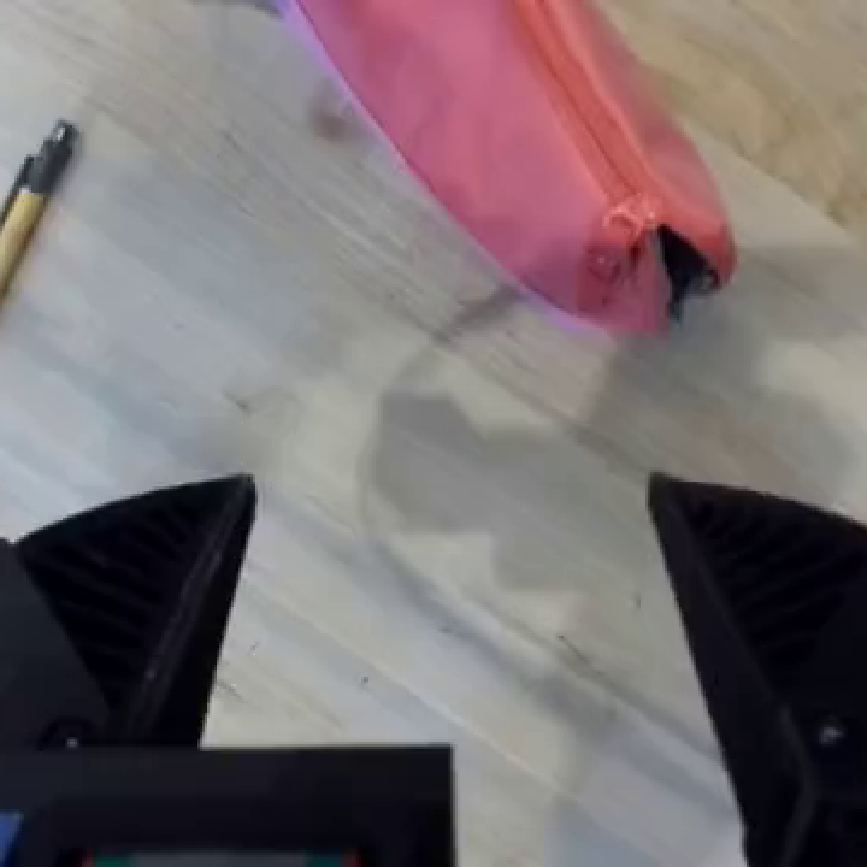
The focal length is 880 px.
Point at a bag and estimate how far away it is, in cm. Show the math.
Position in the image: (494, 83)
Edges: (437, 197), (623, 47)
Apparent size = √((623 − 437)² + (197 − 47)²) = 239 px
True size ≈ 8.7 cm
Distance from the camera = focal length × true size / apparent size = 880 × 8.7 / 239 = 32.0 cm
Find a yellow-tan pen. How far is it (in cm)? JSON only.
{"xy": [39, 172], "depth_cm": 38.9}
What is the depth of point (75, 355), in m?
0.412
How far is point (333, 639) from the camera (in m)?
0.422
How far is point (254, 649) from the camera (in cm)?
42.8
